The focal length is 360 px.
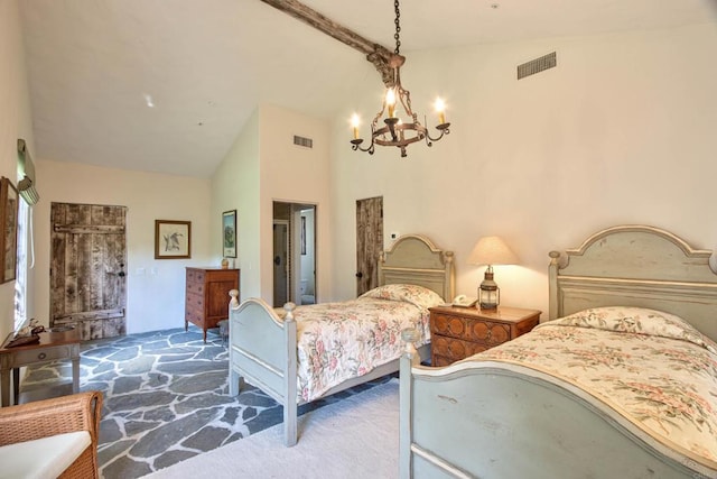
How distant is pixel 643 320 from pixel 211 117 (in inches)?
223

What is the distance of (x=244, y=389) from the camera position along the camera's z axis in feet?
11.9

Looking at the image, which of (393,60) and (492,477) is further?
(393,60)

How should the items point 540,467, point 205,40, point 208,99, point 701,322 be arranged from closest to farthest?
point 540,467 < point 701,322 < point 205,40 < point 208,99

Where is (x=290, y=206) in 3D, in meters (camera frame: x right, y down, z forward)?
(-1.40, -0.67, 7.36)

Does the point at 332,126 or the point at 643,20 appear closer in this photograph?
the point at 643,20

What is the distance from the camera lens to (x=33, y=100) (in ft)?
14.6

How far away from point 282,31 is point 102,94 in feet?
8.21

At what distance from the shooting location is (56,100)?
4520mm

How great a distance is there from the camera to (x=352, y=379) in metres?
3.12

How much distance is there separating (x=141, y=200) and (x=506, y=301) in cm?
602

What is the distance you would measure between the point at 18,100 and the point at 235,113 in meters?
2.48

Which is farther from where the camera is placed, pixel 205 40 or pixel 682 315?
pixel 205 40

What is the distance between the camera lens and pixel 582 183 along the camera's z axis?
10.8ft

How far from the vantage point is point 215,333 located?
613 cm

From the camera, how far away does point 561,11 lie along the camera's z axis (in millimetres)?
2902

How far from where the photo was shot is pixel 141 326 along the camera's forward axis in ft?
20.1

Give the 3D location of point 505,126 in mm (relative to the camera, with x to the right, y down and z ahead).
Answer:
(1588, -1220, 3844)

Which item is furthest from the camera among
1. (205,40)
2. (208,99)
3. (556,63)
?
(208,99)

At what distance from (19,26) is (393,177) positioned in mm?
4216

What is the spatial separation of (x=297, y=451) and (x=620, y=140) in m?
3.62

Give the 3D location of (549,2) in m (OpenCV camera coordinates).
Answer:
(1.51, -1.86, 2.81)

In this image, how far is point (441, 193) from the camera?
4.42 m
